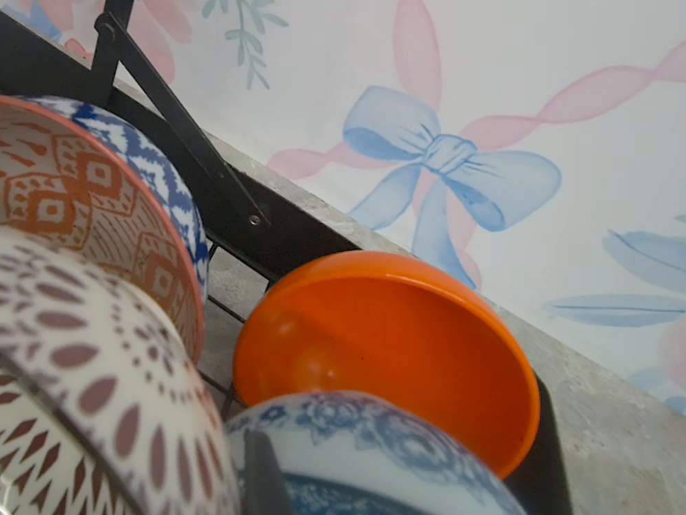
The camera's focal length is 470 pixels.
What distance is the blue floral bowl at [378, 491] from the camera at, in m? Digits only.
0.114
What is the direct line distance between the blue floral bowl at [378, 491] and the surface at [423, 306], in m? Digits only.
0.085
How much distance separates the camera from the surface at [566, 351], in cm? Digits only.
42.2
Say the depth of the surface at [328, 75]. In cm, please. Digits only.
30.8
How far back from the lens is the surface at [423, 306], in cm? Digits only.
19.0
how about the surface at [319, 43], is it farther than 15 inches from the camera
Nope.
